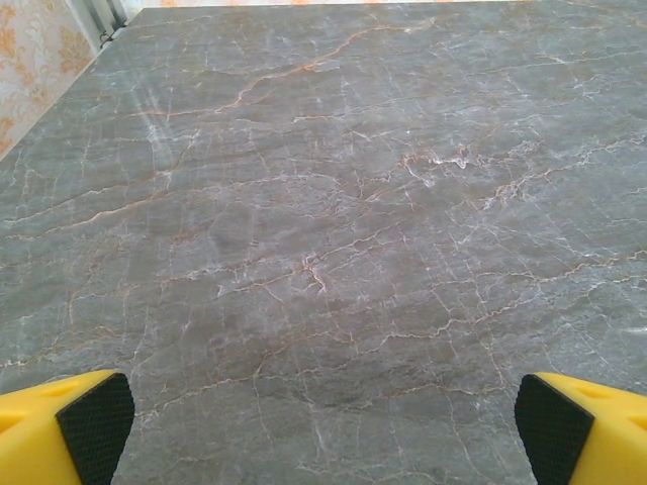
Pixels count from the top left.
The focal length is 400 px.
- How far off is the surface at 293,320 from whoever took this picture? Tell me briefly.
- The range from the camera to the surface at 293,320 is 7.0 in.
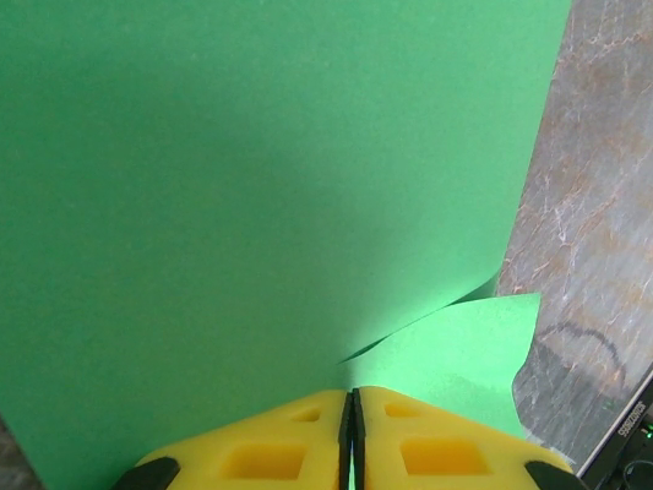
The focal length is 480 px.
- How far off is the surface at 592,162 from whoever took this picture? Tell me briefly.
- The range from the camera to the surface at 592,162 is 5.4 in.
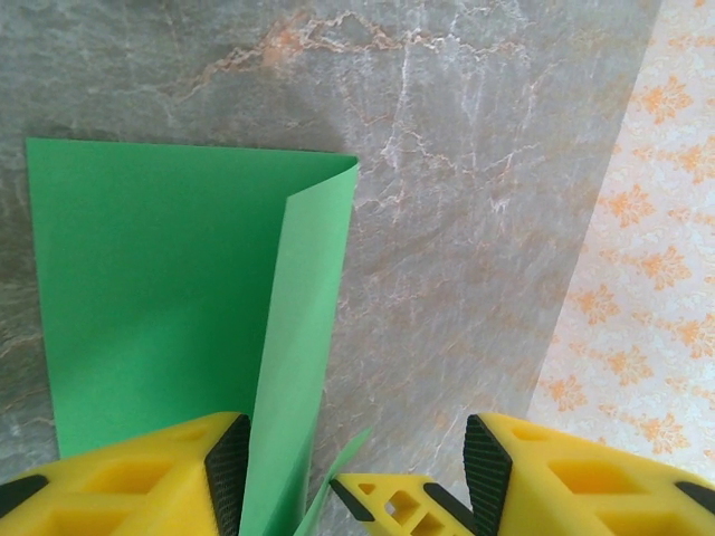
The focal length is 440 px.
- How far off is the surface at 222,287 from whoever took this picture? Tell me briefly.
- The range from the camera to the surface at 222,287 is 4.9 in.
